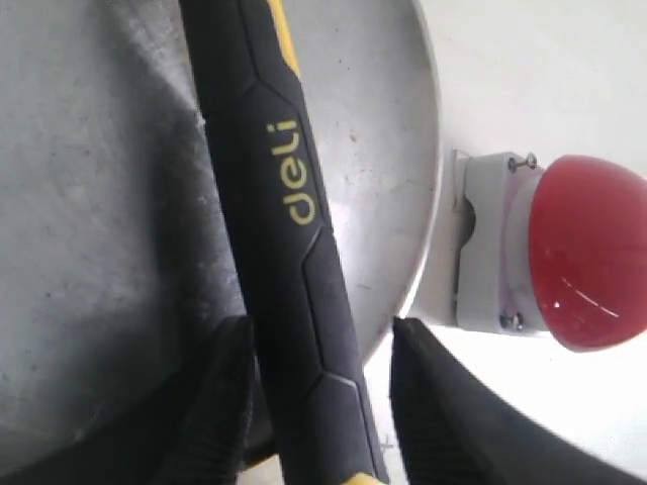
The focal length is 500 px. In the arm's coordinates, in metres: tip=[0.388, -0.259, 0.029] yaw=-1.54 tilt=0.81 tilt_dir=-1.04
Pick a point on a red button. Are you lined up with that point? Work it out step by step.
Red button: pixel (587, 248)
Where the gripper would land, going straight down: (311, 347)
Gap right in the picture ≈ 0.134 m
Gap up in the picture ≈ 0.021 m
Picture right, in the arm's axes = (cos(yaw), sin(yaw)) = (cos(-1.54), sin(-1.54)) = (0.031, -1.000)
Picture up, in the arm's axes = (-sin(yaw), cos(yaw)) = (1.000, 0.031)
Move = gap right · picture right + gap up · picture up = 0.134 · (0.031, -1.000) + 0.021 · (1.000, 0.031) = (0.025, -0.133) m
Target = tip + move = (0.388, -0.259) + (0.025, -0.133) = (0.413, -0.392) m
Length of the move = √(0.025² + (-0.133)²) = 0.135 m
Lined up (within 0.02 m)? 0.135 ≥ 0.02, so no
